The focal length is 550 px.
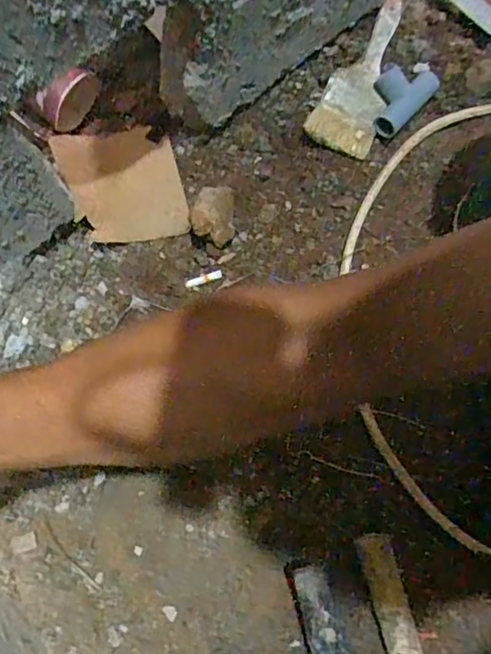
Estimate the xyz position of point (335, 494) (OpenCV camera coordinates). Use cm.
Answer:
(8.9, 16.8, 55.0)

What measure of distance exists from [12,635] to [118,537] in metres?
0.119

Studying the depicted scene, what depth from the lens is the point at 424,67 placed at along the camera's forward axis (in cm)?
63.6

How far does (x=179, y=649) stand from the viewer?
50.8 cm

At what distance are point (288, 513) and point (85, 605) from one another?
0.702 ft

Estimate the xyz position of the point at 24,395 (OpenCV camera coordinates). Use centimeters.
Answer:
(-11.3, 3.5, 27.7)

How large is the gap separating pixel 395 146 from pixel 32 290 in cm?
44.0

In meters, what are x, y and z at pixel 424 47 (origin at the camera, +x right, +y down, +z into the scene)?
(0.208, -0.325, 0.647)

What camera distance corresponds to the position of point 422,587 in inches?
20.85

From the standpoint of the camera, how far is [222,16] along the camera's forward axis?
0.480 m

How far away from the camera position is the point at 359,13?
0.609 m

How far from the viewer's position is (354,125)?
619 millimetres

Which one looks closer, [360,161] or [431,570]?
[431,570]

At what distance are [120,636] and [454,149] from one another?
0.610m

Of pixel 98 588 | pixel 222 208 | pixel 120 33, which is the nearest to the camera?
pixel 120 33

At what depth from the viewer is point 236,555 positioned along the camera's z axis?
52.9cm

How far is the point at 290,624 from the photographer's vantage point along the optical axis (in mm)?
509

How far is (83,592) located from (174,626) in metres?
0.094

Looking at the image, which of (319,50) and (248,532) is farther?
(319,50)

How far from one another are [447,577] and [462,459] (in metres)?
0.115

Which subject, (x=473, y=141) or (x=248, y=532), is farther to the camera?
(x=473, y=141)

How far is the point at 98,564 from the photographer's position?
533 millimetres

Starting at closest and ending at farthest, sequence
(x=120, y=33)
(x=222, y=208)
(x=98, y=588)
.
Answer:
(x=120, y=33) < (x=98, y=588) < (x=222, y=208)
